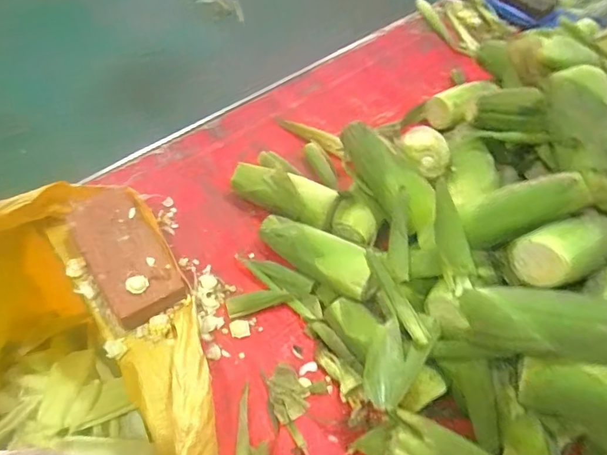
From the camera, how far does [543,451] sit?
595 mm

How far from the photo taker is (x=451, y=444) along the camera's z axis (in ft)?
1.891

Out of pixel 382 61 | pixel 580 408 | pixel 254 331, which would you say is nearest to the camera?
pixel 580 408

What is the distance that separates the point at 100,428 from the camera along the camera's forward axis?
2.538 ft

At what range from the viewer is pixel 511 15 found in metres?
1.181

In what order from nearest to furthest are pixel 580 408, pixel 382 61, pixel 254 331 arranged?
1. pixel 580 408
2. pixel 254 331
3. pixel 382 61

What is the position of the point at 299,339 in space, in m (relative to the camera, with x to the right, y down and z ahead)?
(-0.009, 0.168, 0.701)

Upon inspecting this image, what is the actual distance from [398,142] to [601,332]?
42.8cm

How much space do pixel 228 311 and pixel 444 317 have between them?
301 mm

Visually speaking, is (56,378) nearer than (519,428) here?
No

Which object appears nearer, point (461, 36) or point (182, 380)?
point (182, 380)

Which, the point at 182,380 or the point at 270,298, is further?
the point at 270,298

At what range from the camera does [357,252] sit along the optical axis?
69.9cm

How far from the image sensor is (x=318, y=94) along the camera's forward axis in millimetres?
1016

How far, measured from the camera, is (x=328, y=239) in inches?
28.43

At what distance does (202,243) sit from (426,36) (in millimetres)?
743

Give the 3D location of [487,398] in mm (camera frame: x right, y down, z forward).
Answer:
(224, 216, 628)

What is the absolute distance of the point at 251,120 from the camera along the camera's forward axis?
3.100 feet

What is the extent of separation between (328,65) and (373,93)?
0.120 metres

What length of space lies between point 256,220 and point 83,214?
29.6cm

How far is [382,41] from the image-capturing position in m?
1.152

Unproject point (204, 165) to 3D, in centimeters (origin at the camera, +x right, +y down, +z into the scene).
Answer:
(-19.3, -11.9, 88.5)
